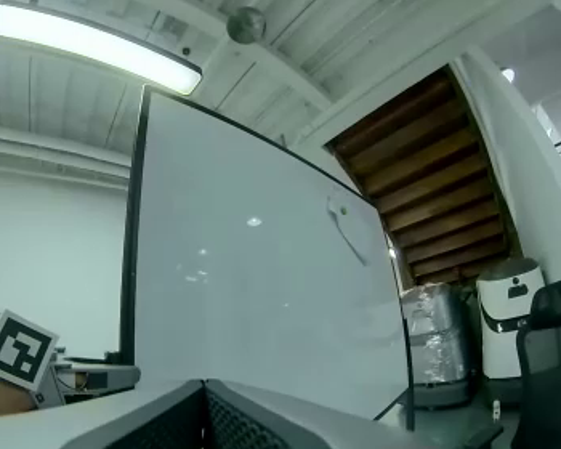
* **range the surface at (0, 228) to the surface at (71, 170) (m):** 0.83
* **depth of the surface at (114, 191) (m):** 2.01
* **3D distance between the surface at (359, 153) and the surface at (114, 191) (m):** 2.42
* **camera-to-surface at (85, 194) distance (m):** 1.78
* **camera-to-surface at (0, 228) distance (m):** 1.10
